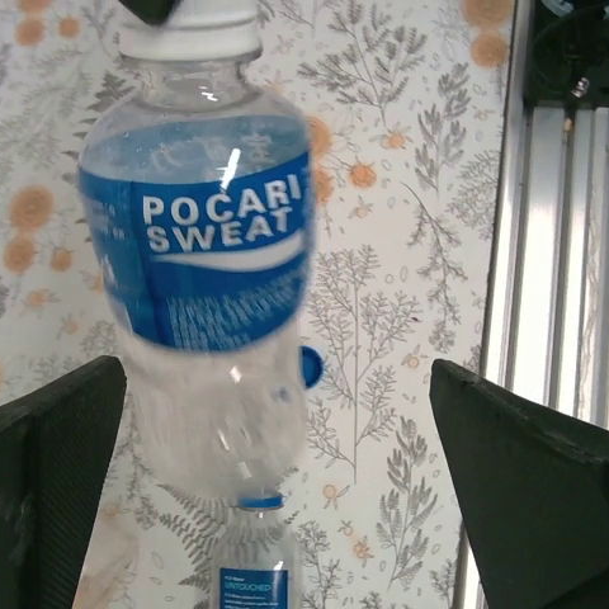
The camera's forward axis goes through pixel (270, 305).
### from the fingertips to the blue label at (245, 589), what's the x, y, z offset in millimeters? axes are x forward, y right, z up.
(137, -16, -146)

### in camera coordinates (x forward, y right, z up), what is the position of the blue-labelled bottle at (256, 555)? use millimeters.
(320, -9, -162)

